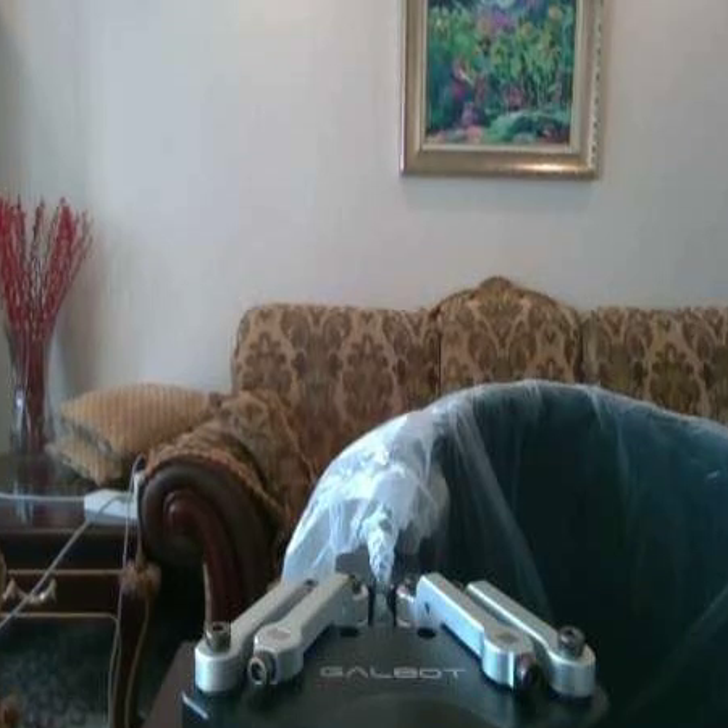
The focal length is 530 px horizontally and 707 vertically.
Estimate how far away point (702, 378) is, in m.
1.885
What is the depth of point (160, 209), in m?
2.171
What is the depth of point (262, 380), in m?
1.869
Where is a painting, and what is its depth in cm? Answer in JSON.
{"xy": [501, 73], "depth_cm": 213.9}
